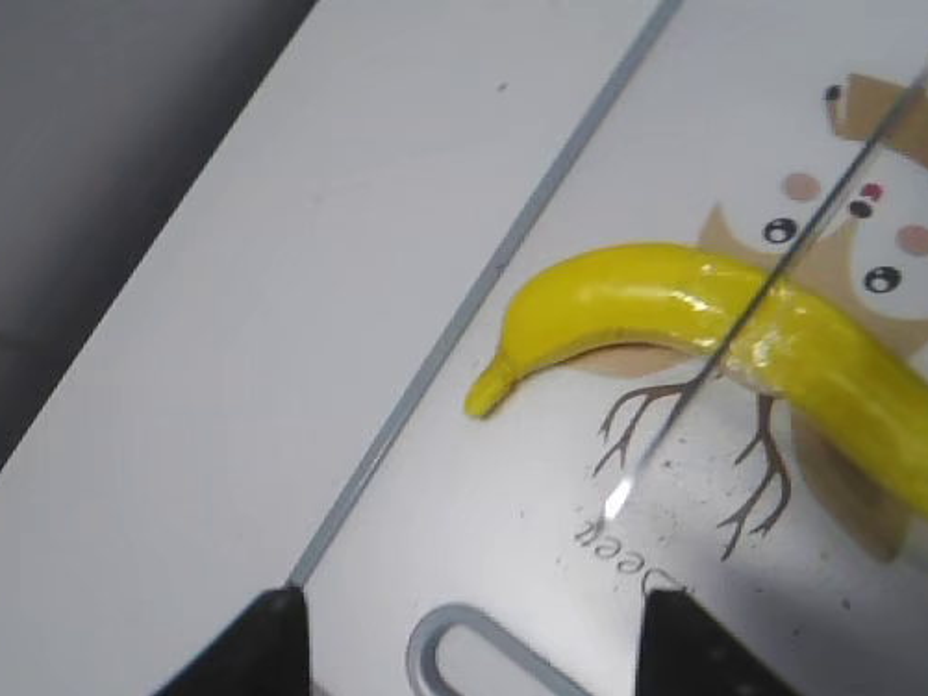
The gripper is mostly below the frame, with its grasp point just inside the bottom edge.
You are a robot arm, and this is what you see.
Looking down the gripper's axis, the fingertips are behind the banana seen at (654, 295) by 202 mm.
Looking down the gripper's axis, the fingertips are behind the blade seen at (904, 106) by 242 mm.
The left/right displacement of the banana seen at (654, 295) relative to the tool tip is 64 mm right.
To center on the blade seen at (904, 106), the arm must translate right.
